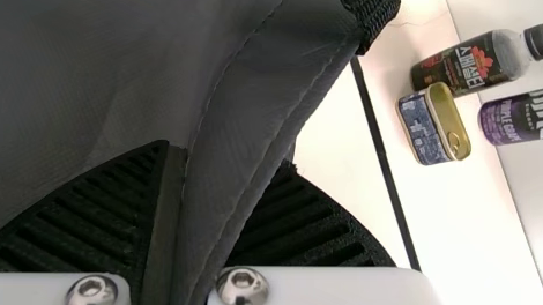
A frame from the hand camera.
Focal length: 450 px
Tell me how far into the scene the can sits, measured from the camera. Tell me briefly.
The distance between the lens and the can is 54.0 cm.
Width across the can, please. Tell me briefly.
A grasp on the can requires a jaw opening of about 6.9 cm.
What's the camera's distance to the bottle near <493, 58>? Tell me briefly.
In camera coordinates, the bottle near <493, 58> has a depth of 52.3 cm.
